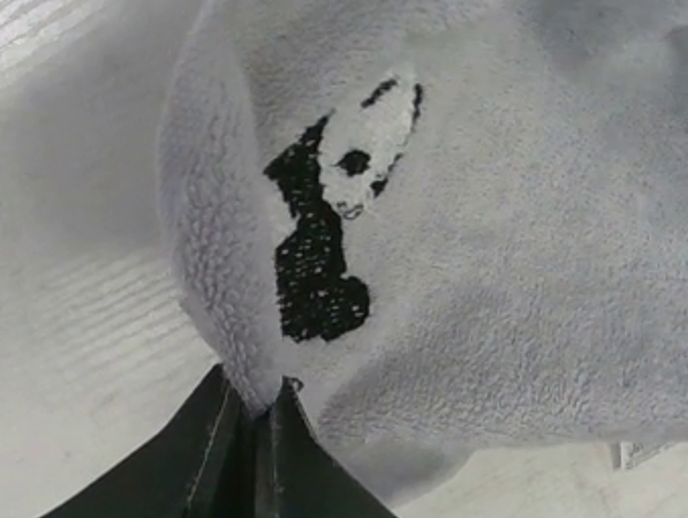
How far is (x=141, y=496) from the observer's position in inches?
3.28

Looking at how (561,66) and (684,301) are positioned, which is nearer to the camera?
(561,66)

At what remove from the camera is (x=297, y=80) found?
0.168 m

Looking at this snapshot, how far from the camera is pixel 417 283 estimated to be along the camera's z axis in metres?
0.196

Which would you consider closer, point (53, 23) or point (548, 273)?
point (53, 23)

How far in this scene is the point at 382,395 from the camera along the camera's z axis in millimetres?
201

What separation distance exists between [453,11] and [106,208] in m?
0.088

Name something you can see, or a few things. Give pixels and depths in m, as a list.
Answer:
- panda motif [333, 218]: 0.182 m

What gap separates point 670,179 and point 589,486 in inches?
3.85

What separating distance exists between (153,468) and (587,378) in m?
0.148

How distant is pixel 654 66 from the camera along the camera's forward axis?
0.631 ft

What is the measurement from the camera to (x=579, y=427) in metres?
0.220

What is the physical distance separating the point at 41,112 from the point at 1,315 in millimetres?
50

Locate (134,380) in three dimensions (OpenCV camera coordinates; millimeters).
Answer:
(-53, 31, 198)

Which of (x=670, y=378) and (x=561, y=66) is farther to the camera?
(x=670, y=378)

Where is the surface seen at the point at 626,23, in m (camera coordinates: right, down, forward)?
(0.062, -0.052, 0.185)

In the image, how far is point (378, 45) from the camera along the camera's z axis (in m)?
0.172

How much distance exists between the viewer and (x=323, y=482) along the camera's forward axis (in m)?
0.090
